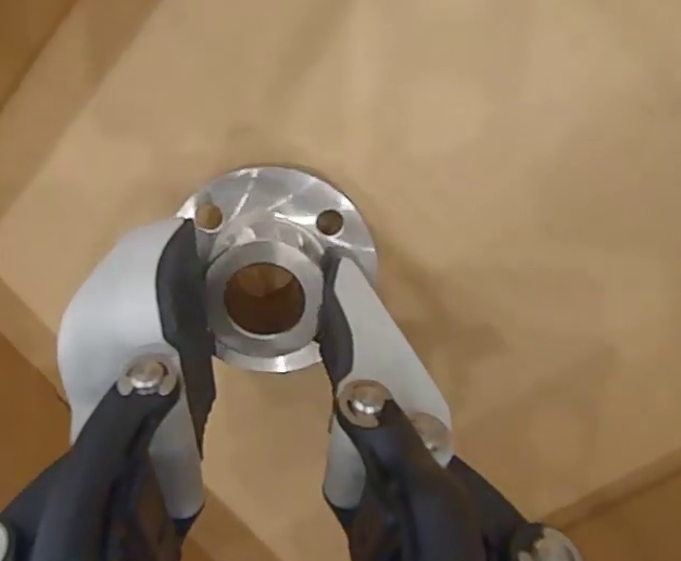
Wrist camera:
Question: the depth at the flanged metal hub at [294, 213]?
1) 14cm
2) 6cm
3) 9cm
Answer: 1) 14cm

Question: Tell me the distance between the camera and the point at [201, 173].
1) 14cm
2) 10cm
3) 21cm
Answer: 1) 14cm

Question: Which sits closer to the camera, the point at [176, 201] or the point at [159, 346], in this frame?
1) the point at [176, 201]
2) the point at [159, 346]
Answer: 2) the point at [159, 346]

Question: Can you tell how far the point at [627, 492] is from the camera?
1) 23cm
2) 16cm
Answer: 2) 16cm

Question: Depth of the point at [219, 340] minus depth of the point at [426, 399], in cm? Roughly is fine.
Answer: 4cm

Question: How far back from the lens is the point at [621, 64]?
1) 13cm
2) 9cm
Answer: 1) 13cm

